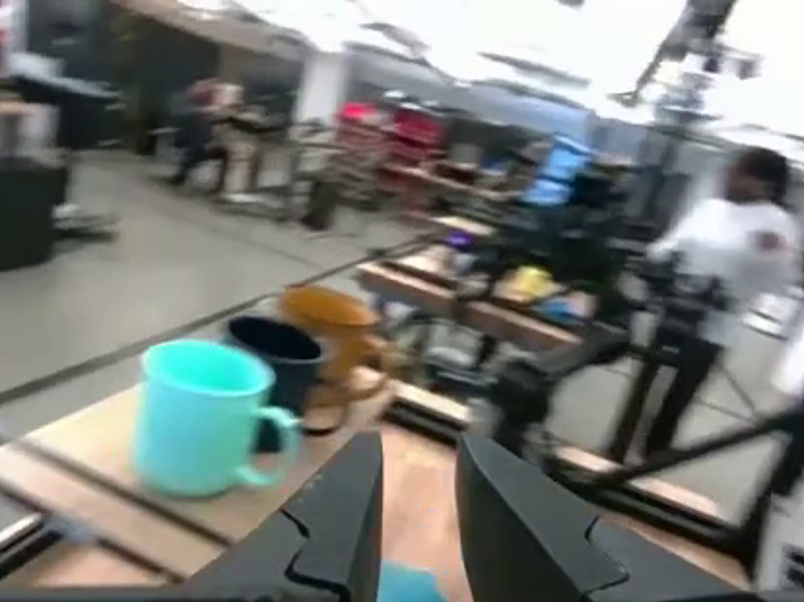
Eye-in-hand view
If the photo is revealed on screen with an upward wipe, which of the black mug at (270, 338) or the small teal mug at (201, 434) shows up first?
The small teal mug
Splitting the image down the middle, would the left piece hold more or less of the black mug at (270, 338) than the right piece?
More
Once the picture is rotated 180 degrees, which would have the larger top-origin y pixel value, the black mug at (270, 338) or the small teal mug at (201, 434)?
The black mug
